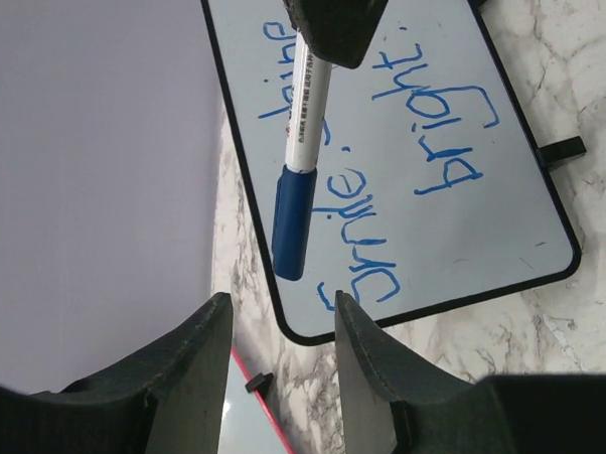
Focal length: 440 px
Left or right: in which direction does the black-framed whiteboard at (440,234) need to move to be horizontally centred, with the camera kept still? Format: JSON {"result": "left"}
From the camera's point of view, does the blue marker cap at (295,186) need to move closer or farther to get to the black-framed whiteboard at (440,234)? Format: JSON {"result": "farther"}
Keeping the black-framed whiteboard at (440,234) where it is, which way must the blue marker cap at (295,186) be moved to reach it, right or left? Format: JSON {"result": "right"}
